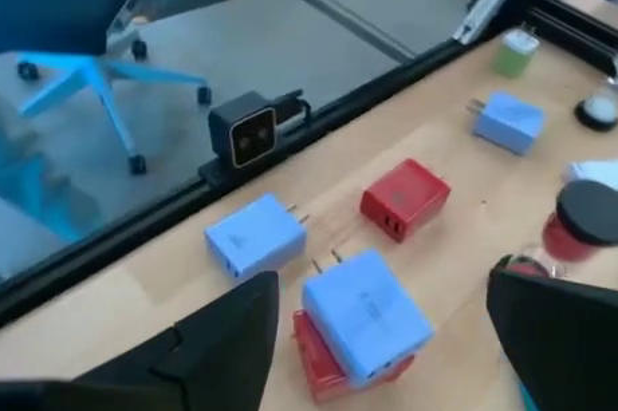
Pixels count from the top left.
If a scanner swept across the photo starting from its right edge, which would it reach first, the red block at pixel (405, 197) or the blue plug block at pixel (256, 240)?
The red block

Scanning the photo from the right edge inward, does the blue plug block at pixel (256, 240) show up later than the red block at pixel (405, 197)?
Yes

